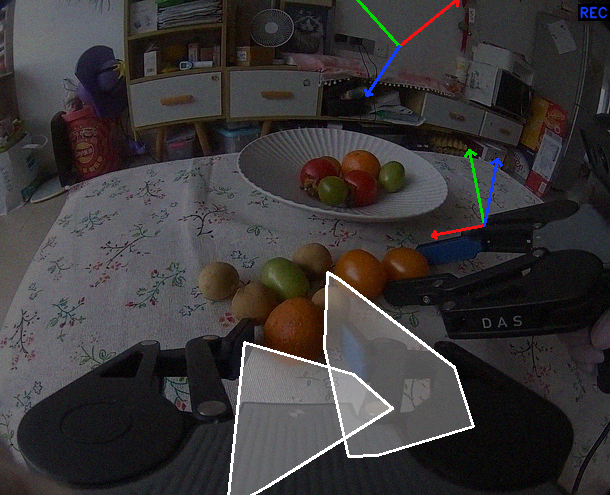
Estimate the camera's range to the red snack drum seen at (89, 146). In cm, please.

87.9

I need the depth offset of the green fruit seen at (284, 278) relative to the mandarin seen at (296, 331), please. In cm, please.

3.7

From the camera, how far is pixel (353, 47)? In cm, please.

108.2

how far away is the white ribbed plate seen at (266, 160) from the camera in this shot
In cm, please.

27.9

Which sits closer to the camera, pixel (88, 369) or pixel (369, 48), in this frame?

pixel (88, 369)

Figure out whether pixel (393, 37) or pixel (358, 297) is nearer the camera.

pixel (358, 297)

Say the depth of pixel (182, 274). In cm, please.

19.7

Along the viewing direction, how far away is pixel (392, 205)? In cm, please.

24.8

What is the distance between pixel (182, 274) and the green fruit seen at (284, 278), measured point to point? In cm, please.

8.0

